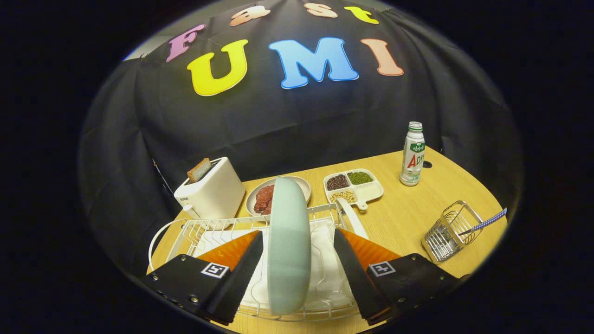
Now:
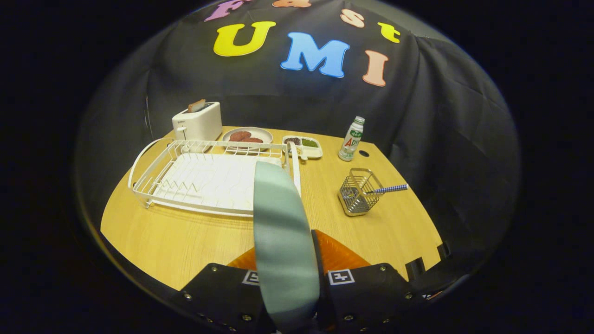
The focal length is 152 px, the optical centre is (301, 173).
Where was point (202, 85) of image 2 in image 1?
[202, 137]
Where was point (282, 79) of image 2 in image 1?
[292, 101]
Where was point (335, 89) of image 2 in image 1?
[358, 94]
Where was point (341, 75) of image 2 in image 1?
[356, 75]
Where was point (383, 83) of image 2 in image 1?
[401, 71]
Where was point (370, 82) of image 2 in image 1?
[388, 74]
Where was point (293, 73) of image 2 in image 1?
[301, 91]
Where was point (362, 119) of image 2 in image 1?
[418, 125]
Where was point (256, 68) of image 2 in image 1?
[254, 99]
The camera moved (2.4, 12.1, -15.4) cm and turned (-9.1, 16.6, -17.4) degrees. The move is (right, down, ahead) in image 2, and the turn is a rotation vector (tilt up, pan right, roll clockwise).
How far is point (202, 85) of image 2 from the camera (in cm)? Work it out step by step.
In image 1: (202, 137)
Lens distortion: too large to triangulate
Depth by eye ≈ 54.7 cm
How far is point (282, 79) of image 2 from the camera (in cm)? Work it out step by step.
In image 1: (292, 101)
Lens distortion: too large to triangulate
Depth by eye ≈ 64.8 cm
